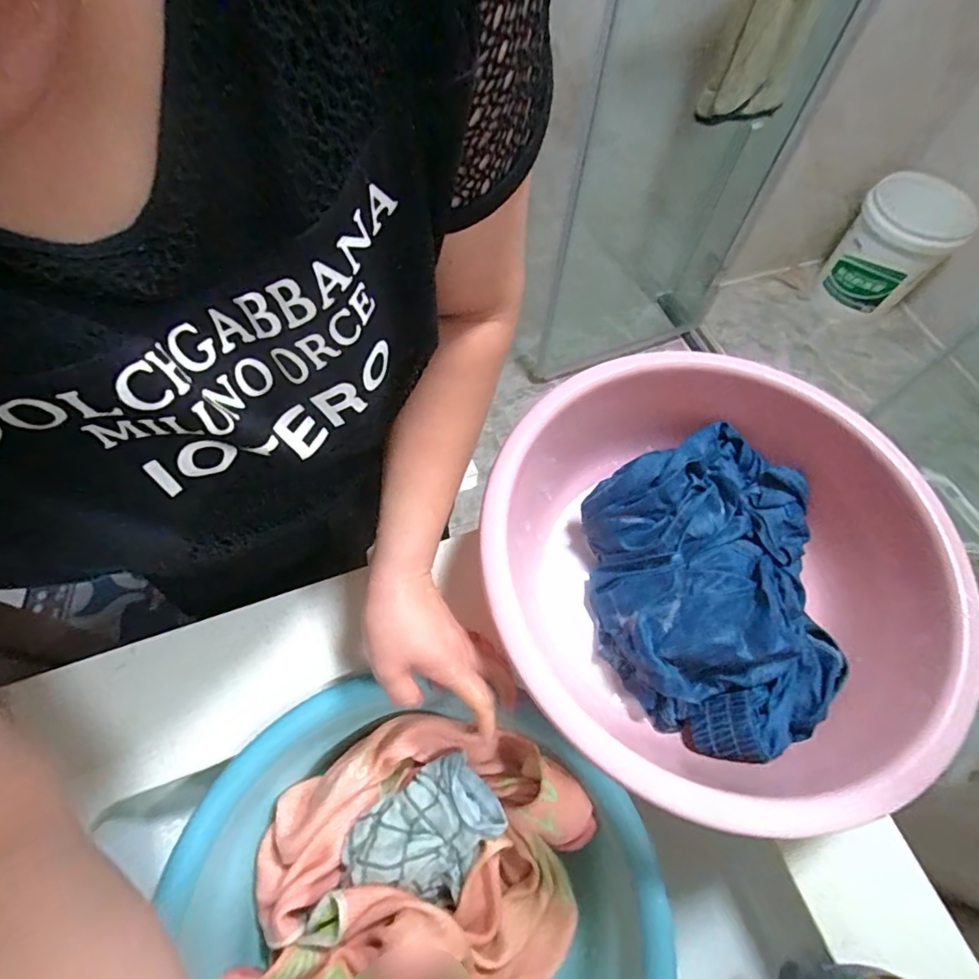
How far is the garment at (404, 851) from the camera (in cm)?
44.1
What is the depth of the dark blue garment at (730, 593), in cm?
46.4
